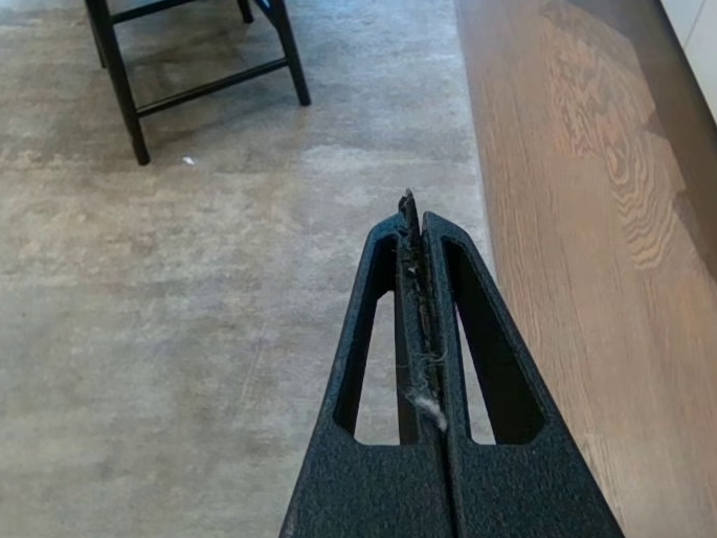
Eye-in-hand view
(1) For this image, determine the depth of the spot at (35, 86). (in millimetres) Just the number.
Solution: 1706
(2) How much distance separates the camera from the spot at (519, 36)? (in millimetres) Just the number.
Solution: 1727
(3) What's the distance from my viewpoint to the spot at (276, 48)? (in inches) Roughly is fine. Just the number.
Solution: 68
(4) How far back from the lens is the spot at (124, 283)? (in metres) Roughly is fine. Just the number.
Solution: 1.35
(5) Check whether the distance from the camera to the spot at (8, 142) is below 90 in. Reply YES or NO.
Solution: YES
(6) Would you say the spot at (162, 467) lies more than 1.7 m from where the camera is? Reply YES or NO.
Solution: NO
